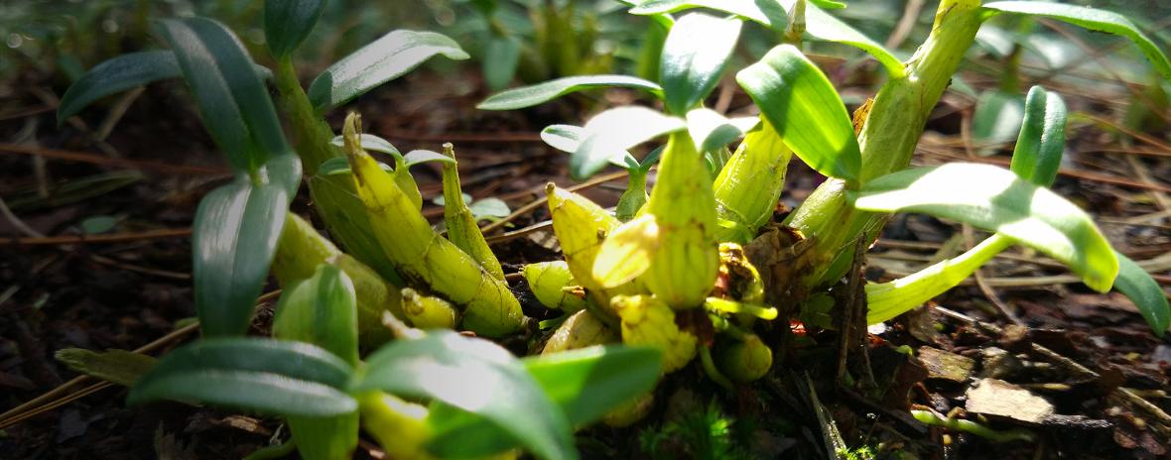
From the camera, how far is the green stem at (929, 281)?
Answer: 25 cm
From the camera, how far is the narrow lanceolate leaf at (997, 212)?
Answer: 21 cm
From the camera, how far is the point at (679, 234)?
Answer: 22 cm
